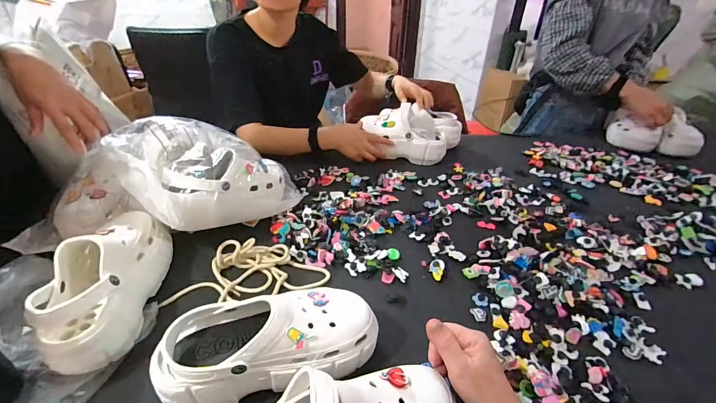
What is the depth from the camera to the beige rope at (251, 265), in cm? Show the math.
Opposite edges: (159, 303), (330, 278)
True size parallel to the image plane ≈ 27.8 cm
Size in pixels = √((330 - 159)² + (303 - 278)²) = 173 px
Focal length ≈ 340 px
Distance from the camera = focal length × true size / size in pixels = 340 × 27.8 / 173 = 54.6 cm
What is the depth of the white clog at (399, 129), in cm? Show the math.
Opposite edges: (363, 129), (438, 129)
True size parallel to the image plane ≈ 20.4 cm
Size in pixels = 438 - 363 = 75 px
Distance from the camera = focal length × true size / size in pixels = 340 × 20.4 / 75 = 92.5 cm
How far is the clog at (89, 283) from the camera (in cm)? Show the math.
Opposite edges: (145, 212), (51, 370)
True size parallel to the image plane ≈ 25.4 cm
Size in pixels = √((145 - 51)² + (370 - 212)²) = 184 px
Distance from the camera = focal length × true size / size in pixels = 340 × 25.4 / 184 = 46.9 cm
